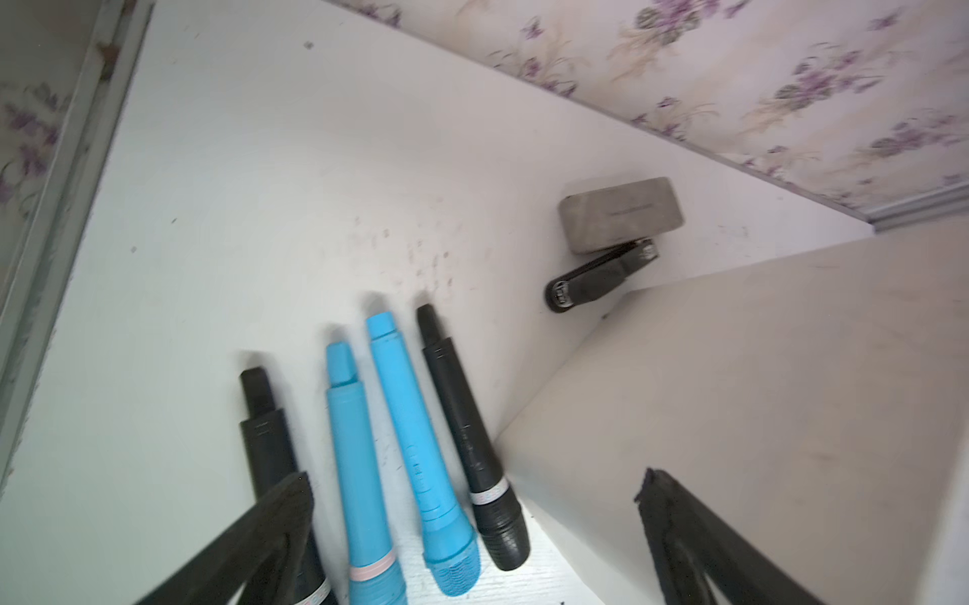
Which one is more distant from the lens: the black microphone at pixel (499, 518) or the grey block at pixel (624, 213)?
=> grey block
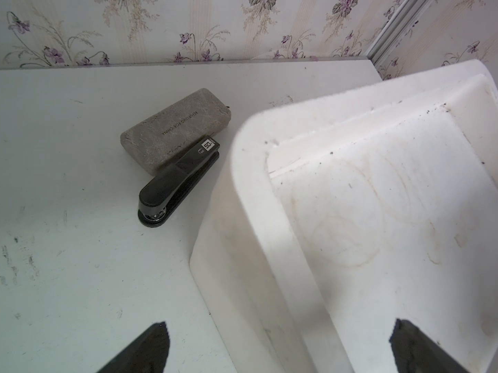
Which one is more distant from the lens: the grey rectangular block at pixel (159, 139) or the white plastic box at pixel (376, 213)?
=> grey rectangular block
